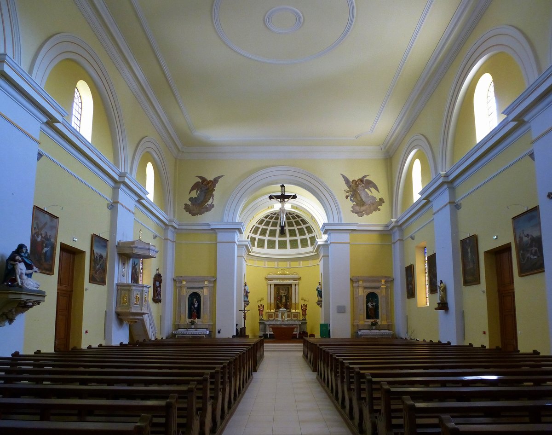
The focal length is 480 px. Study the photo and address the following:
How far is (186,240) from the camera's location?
60.7 feet

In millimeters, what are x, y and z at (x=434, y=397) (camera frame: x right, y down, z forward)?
(1258, 1436, 3820)

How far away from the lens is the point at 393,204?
18.2m

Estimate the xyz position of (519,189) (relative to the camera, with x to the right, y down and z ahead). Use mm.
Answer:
(4489, -517, 8844)

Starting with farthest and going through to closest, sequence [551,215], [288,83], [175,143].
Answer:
[175,143] > [288,83] > [551,215]

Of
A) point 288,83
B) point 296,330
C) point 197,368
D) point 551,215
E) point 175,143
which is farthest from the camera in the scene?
point 296,330

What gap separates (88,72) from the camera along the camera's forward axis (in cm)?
1052

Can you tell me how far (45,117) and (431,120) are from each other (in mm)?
9977

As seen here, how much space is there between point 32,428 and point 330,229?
16.0m

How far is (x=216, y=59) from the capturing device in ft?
41.2

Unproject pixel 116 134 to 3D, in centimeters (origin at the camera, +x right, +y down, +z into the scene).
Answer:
(-405, -210, 1216)

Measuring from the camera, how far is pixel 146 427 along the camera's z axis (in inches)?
102

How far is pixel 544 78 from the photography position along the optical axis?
24.4ft

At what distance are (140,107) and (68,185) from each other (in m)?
4.99

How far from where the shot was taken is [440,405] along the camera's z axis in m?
3.25

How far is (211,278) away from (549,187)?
42.3 feet

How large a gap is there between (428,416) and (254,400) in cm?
393

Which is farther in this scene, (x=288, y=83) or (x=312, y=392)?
(x=288, y=83)

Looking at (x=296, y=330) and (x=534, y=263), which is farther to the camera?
(x=296, y=330)

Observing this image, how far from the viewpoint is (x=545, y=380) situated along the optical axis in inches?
176

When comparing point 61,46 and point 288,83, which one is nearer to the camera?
point 61,46

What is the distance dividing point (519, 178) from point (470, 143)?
2.76 m

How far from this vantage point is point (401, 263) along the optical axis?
17.6m
